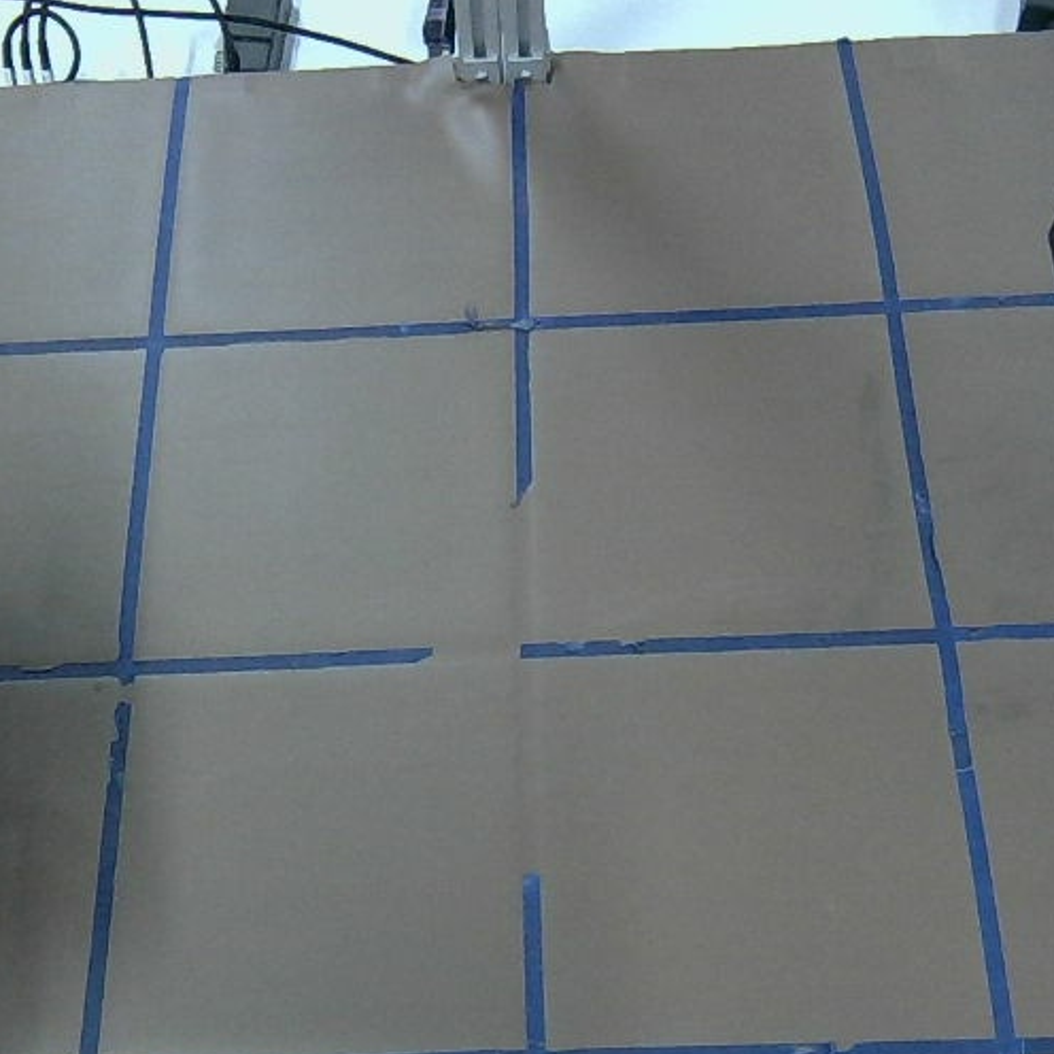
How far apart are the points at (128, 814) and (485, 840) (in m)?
0.21
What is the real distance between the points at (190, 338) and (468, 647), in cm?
30.2
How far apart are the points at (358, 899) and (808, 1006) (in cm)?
25.1
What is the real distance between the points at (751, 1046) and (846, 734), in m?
0.19
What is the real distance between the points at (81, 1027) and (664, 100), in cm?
73.0
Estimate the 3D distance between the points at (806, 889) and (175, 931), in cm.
35.0
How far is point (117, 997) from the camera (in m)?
0.81
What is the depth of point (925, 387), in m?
0.94
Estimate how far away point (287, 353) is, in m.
0.98
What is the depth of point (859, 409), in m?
0.94
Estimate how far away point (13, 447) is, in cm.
96.2
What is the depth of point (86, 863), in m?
0.84
